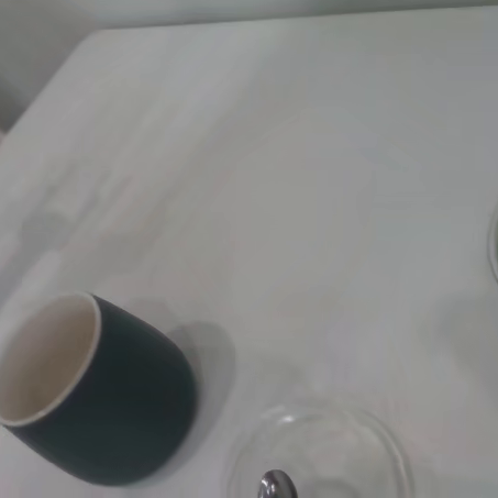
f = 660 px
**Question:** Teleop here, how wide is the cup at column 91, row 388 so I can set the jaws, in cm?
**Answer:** 10.8 cm

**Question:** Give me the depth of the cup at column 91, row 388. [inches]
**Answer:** 12.4 in

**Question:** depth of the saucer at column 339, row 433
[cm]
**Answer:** 30.6 cm

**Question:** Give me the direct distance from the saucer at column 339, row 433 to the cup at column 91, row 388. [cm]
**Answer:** 11.6 cm

